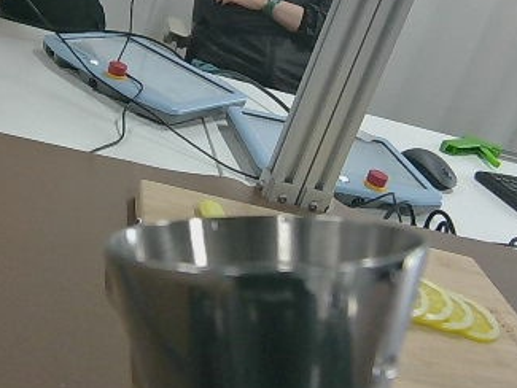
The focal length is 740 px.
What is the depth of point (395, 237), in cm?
17.8
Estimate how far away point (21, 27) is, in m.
1.304
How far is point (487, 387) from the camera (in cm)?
50.6
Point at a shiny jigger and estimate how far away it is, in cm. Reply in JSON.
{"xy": [266, 322], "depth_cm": 14.1}
